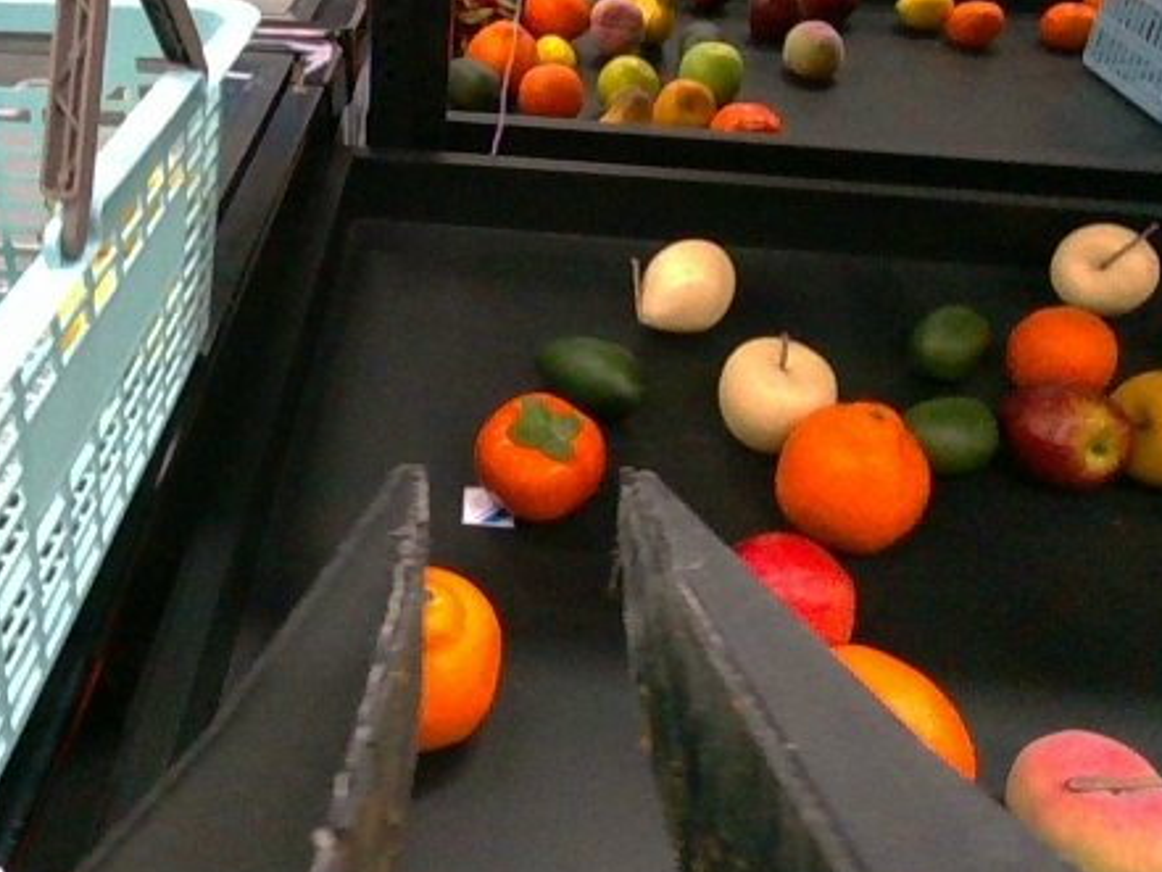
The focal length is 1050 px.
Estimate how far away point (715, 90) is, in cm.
132.2
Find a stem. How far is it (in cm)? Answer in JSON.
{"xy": [1076, 783], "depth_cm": 50.8}
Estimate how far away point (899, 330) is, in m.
0.926
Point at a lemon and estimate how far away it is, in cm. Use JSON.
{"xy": [923, 6], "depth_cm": 162.4}
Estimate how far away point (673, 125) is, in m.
1.211
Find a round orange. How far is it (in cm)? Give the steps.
Pixel: (855, 480)
Edge pixels: (775, 476), (928, 476)
Size in the image = 928 - 775 = 153 px
Physical size ≈ 9.4 cm
Distance from the camera = focal length × physical size / size in the image = 1050 × 9.4 / 153 = 64.5 cm
